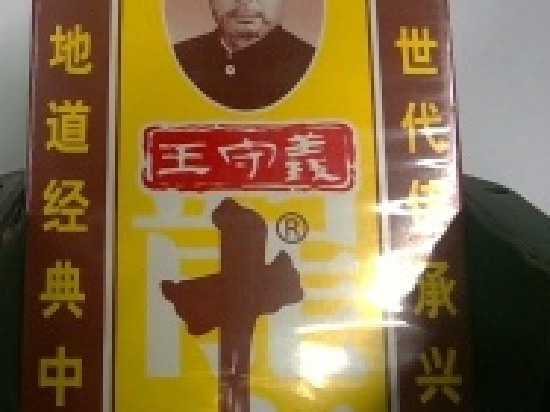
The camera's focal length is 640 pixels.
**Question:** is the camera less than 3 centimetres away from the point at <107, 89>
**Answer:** No

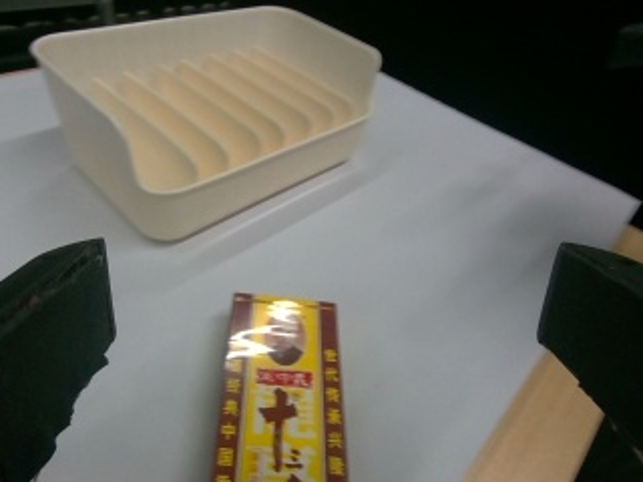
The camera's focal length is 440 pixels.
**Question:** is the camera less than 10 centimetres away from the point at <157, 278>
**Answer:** No

